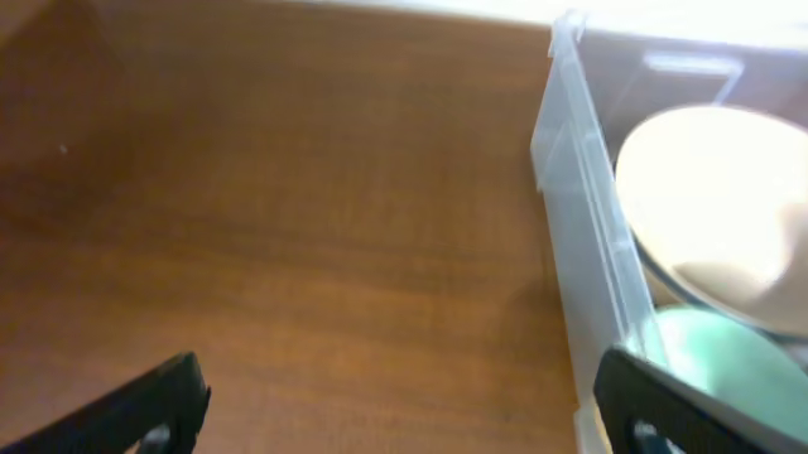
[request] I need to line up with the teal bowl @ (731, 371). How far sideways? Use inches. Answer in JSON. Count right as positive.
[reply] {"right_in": 8.2}
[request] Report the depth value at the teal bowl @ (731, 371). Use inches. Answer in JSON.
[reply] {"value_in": 10.2}
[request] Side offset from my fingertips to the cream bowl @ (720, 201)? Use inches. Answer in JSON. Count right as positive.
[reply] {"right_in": 11.2}
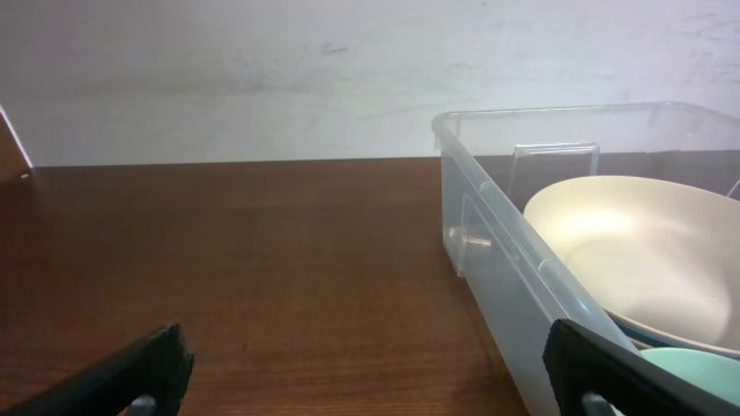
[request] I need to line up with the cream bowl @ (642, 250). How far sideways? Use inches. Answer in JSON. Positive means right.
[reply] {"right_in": 10.0}
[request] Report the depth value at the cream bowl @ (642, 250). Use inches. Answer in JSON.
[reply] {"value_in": 13.7}
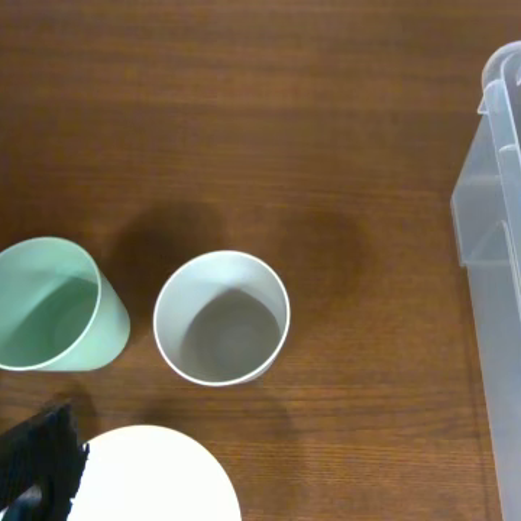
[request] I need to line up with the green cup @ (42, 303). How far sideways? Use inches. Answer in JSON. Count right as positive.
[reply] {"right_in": -7.3}
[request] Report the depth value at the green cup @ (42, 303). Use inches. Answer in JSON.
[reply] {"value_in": 12.7}
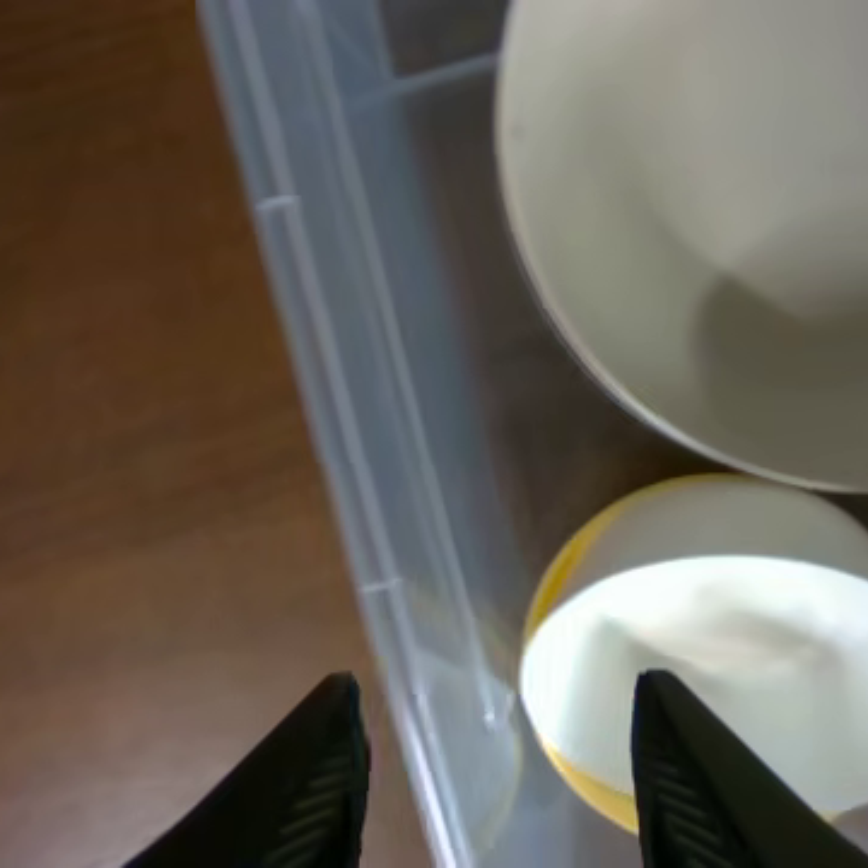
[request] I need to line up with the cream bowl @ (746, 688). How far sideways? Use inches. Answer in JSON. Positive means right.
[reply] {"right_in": 3.0}
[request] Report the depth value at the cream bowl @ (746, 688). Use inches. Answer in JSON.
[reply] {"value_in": 9.9}
